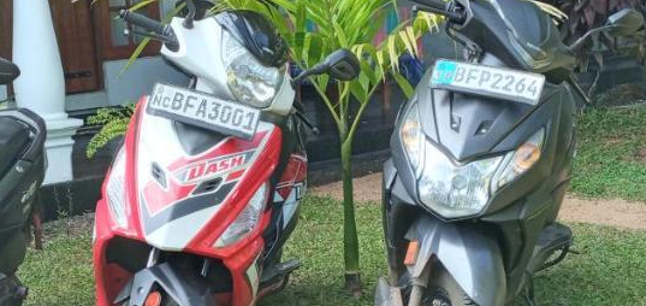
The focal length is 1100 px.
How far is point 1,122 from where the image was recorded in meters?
3.92

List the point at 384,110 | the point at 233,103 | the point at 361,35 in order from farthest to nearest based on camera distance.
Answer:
1. the point at 384,110
2. the point at 361,35
3. the point at 233,103

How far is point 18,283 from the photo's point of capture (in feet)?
13.1

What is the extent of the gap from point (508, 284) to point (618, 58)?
667cm

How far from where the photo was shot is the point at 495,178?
3312mm

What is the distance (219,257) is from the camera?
3182 millimetres

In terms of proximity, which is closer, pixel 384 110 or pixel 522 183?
pixel 522 183

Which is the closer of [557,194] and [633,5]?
[557,194]

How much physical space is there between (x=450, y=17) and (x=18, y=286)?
1803mm

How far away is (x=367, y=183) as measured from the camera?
6.86m

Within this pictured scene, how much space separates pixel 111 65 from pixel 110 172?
5182 mm

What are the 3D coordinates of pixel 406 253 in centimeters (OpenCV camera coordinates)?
(26, 32, 354)

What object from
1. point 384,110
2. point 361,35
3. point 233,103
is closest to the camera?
point 233,103

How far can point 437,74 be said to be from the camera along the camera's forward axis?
11.6ft

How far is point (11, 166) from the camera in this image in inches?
151

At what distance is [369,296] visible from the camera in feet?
14.4

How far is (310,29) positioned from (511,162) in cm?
159

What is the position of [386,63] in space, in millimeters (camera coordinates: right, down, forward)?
(279, -396, 4960)

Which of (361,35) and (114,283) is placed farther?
(361,35)

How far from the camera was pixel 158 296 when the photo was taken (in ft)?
9.95

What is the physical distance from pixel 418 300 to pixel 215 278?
0.63 metres

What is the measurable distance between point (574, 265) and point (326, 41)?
1.48 meters

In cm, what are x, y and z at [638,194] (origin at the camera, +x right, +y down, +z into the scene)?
(171, 23, 615)
